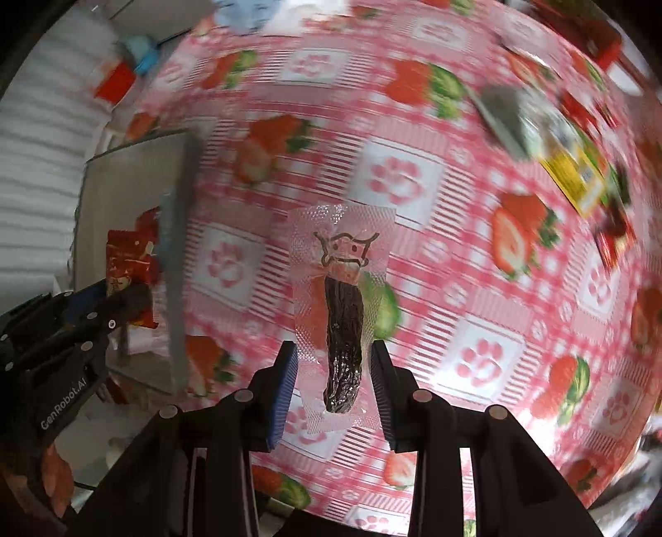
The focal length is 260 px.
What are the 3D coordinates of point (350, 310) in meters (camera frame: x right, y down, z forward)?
(0.008, 0.014, 0.124)

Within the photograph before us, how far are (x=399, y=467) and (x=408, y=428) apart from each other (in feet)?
0.703

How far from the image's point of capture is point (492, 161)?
0.618 feet

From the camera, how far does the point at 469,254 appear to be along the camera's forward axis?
0.649ft

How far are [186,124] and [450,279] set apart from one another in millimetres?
358

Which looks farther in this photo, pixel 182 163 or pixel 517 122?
pixel 182 163

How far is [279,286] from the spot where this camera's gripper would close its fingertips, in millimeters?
118

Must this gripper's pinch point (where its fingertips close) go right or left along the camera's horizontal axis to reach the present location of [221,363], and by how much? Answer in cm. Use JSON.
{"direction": "left", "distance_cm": 12.0}

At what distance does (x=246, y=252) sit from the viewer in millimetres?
237

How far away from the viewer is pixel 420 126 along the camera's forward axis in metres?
0.201

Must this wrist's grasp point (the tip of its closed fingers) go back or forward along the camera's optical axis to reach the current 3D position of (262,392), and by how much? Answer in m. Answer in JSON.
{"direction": "back", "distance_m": 0.047}

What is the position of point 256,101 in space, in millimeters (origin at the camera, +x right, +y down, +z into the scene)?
(-87, -205, 229)

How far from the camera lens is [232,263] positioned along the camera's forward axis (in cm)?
24.0

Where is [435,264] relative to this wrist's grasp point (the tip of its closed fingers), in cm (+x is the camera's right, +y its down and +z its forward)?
(8.5, -5.1, 7.5)

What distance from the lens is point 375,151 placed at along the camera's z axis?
0.692 feet

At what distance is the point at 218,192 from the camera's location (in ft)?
0.791

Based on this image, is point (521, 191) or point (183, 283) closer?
point (521, 191)

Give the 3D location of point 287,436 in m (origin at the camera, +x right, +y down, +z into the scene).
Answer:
(-0.048, 0.163, 0.232)

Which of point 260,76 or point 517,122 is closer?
point 517,122

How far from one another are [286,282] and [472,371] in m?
0.190

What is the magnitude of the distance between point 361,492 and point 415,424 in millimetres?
249

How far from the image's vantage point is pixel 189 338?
0.816 feet

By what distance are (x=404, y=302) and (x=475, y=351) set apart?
8.2 centimetres

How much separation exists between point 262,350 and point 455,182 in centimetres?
23.9

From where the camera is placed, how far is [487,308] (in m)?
0.195
